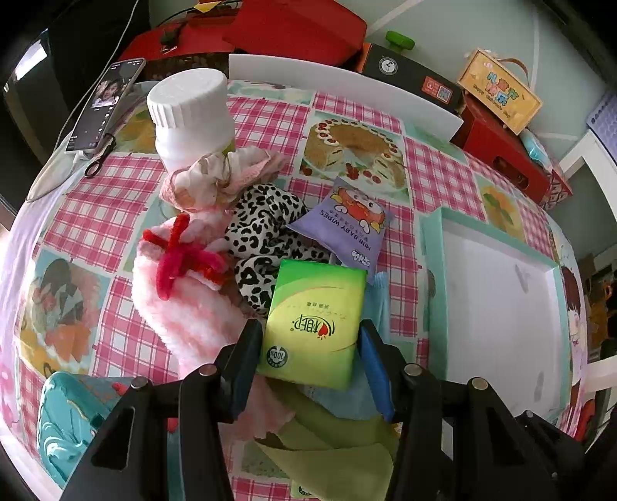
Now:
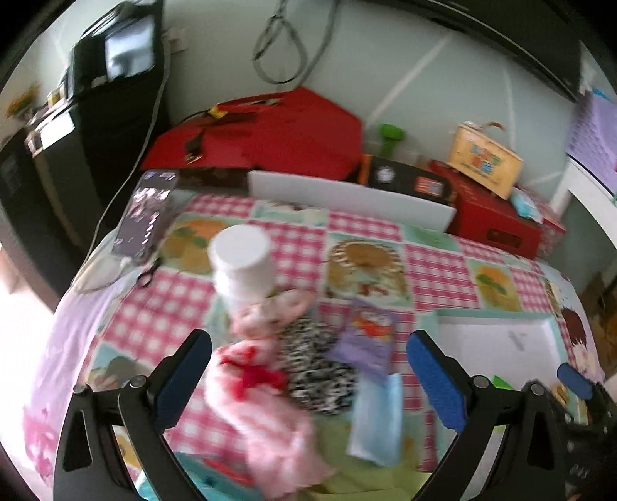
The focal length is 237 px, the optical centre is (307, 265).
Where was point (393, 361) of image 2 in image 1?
[383, 263]
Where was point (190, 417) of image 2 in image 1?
[118, 325]
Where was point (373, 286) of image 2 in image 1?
[363, 170]
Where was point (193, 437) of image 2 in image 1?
[120, 353]
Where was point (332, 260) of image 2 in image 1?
[314, 136]
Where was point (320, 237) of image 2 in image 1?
[302, 114]
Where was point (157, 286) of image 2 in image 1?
[104, 173]
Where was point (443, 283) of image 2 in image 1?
[446, 188]
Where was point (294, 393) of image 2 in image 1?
[241, 289]
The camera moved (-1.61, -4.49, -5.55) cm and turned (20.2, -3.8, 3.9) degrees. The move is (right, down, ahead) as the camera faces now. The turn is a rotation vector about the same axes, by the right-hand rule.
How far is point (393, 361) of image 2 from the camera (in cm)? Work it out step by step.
Same point in image 1: (383, 263)
Lens distortion: too large to triangulate
Depth: about 22.6 cm
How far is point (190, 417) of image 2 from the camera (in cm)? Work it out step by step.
Same point in image 1: (118, 325)
Lens distortion: too large to triangulate
Depth: about 16.9 cm
